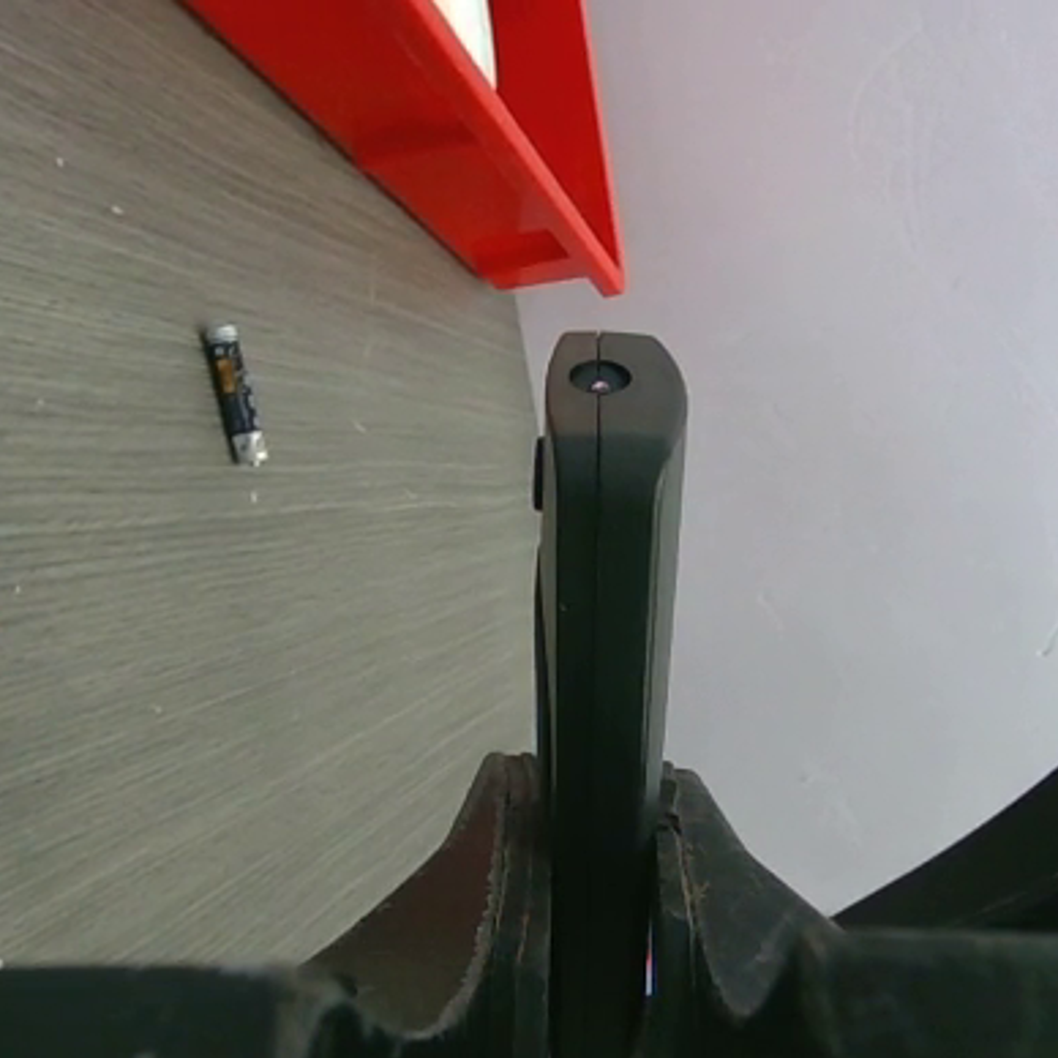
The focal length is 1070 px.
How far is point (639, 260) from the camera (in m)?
0.71
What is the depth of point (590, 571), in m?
0.10
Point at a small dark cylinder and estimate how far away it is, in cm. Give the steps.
Position in the image: (235, 391)
Edge pixels: (217, 325), (251, 466)
Apparent size = √((251 - 217)² + (466 - 325)²) = 145 px
Physical size ≈ 4.3 cm
Depth = focal length · physical size / apparent size = 1070 · 4.3 / 145 = 31.7 cm
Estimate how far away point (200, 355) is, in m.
0.33
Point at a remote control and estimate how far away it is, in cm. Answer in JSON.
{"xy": [612, 601], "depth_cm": 9.6}
